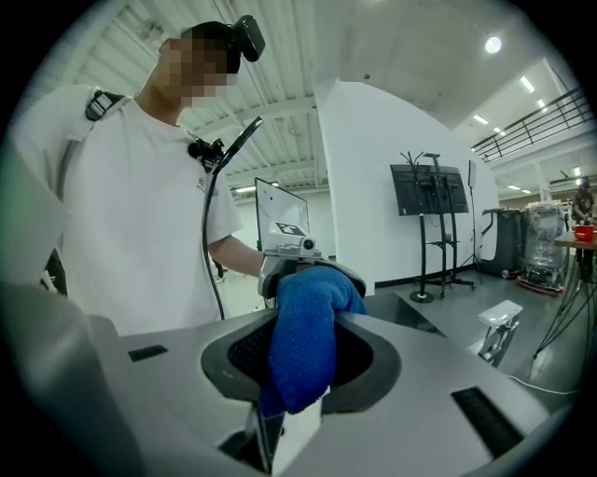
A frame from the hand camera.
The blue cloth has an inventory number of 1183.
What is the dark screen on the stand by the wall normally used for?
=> It is normally used for displaying images, video or other information.
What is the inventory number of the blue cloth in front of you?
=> 1183
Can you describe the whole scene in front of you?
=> A person in a white T-shirt, with a device strapped to their head, stands at the left in a large white indoor space. A blue cloth hangs over grey equipment in the foreground. Behind are a white wall, a dark screen on a stand and, at the far right, a table with a red object on it.
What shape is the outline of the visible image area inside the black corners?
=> Roughly circular
is the point at <374, 192> closer than 3 ft to the camera
=> No
Tell which is farther away: the point at <236, 167> or the point at <277, 151>. Answer in a sentence.
=> The point at <236, 167> is more distant.
Estimate depth: the white wall at <359, 185>. Tell me briefly.
=> Estimated at 3.0 ft.
